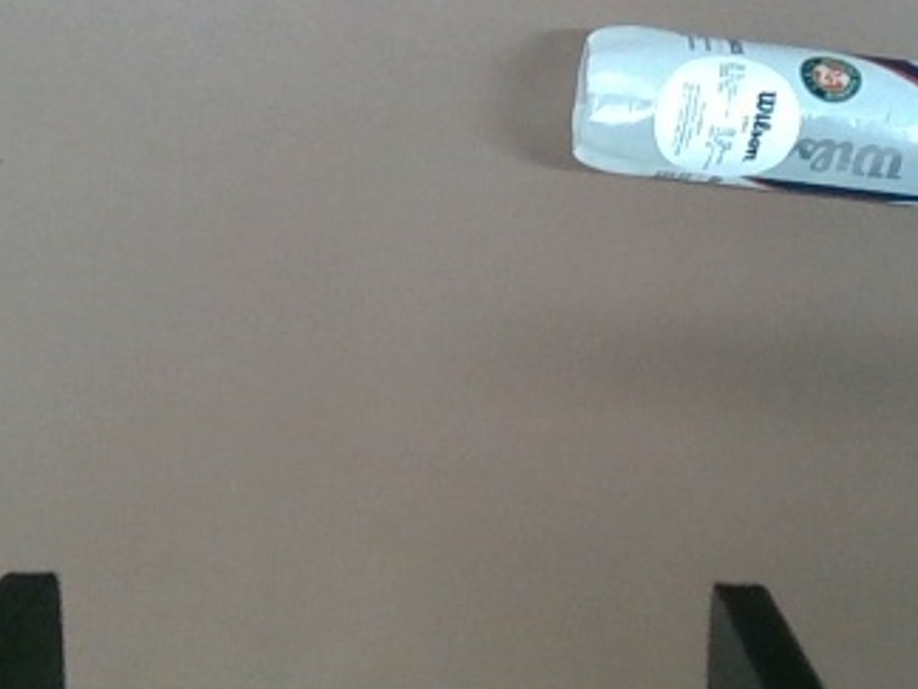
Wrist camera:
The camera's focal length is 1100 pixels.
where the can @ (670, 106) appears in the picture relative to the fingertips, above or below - above
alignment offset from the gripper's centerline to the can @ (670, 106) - right by 0.11 m; up by 0.09 m
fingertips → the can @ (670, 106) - 0.40 m
